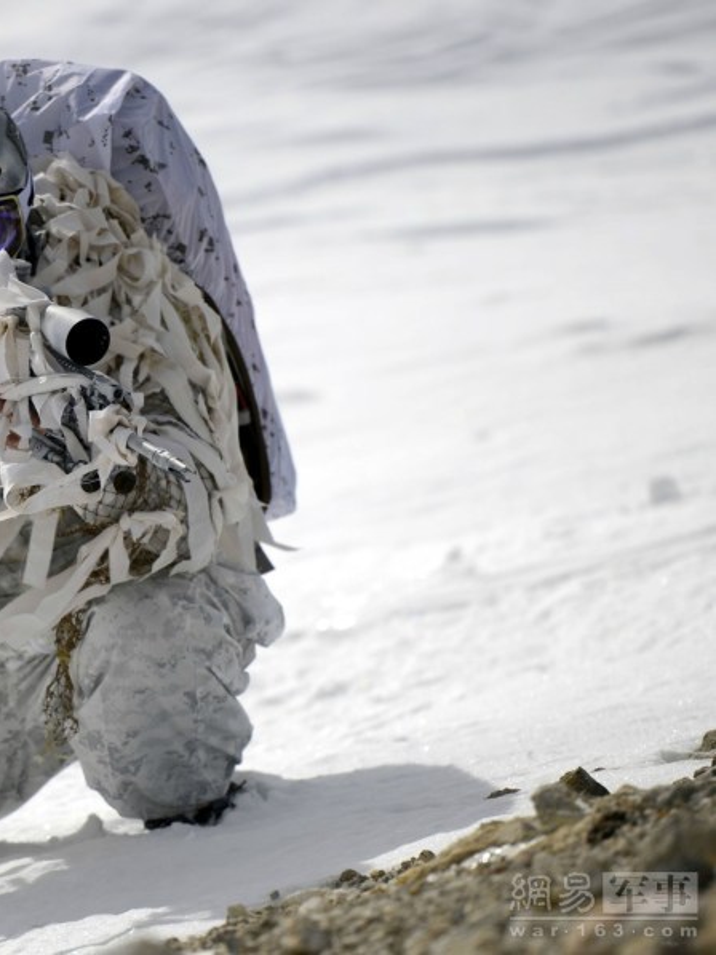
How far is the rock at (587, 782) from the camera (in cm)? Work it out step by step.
Edge pixels: (567, 771), (599, 798)
True span ≈ 4.6 cm
Span in pixels = √((599 − 567)² + (798 − 771)²) = 42 px
Focal length ≈ 15960 px
Depth = focal length × true span ÷ span in pixels = 15960 × 4.6 ÷ 42 = 1748.0 cm
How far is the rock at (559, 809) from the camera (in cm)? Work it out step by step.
Edge pixels: (537, 820), (584, 802)
True span ≈ 5.5 cm
Span in pixels = √((584 − 537)² + (820 − 802)²) = 50 px
Depth = focal length × true span ÷ span in pixels = 15960 × 5.5 ÷ 50 = 1755.6 cm
